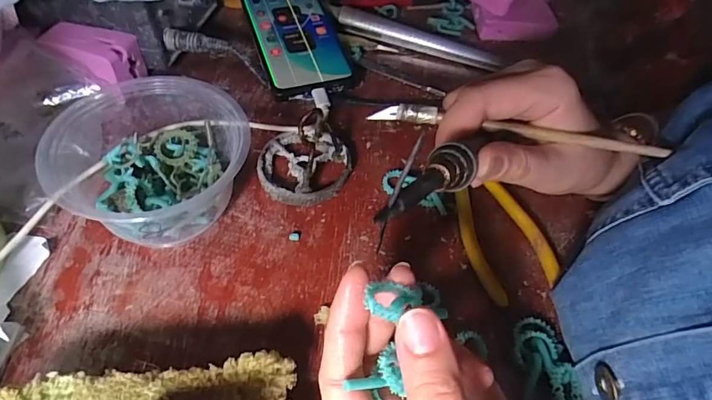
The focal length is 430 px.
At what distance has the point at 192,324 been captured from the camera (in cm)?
24.6

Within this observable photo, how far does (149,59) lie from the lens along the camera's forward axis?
35.2 centimetres

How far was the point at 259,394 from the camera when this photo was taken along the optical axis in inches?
7.74

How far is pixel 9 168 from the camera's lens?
0.286 m

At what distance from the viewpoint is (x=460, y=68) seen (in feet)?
1.413

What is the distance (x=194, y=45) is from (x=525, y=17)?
1.094 feet

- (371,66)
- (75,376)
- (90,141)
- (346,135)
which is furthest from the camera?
(371,66)

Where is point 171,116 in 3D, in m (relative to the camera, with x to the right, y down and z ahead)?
(-0.129, -0.058, 0.295)

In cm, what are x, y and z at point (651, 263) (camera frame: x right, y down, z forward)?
(13.2, 2.8, 20.2)

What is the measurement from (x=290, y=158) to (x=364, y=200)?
0.064 meters

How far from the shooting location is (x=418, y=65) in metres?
0.438

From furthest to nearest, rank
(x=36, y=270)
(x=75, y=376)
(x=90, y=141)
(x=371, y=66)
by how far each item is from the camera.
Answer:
(x=371, y=66)
(x=90, y=141)
(x=36, y=270)
(x=75, y=376)

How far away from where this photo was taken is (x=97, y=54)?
31.7cm

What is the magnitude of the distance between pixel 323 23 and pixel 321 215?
0.209 m

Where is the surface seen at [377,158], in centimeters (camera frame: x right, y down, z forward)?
(1.7, -3.4, 34.5)

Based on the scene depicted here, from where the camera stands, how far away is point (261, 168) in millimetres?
307

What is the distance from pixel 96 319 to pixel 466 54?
379 millimetres

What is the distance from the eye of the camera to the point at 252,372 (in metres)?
0.202

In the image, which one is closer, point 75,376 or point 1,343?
point 75,376

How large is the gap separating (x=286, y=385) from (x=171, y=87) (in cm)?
19.9

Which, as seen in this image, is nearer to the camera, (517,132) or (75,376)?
(75,376)

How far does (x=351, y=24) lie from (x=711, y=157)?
0.327 metres

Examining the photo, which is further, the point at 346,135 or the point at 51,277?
the point at 346,135
